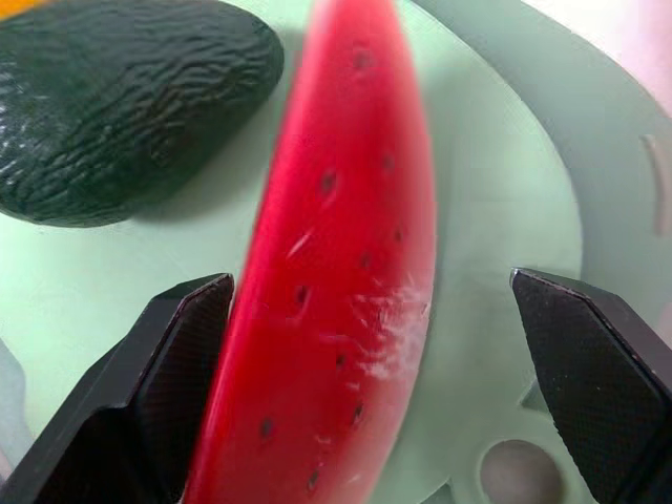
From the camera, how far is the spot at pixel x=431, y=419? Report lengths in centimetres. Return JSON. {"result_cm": 9.8}
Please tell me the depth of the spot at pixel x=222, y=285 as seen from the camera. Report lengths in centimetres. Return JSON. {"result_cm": 8.8}
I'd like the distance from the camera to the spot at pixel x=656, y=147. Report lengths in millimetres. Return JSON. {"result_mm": 103}
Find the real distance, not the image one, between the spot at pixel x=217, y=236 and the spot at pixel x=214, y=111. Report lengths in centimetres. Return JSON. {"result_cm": 3.3}
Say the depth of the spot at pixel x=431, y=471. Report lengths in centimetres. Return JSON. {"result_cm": 9.6}
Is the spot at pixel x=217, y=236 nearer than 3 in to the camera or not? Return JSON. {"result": false}
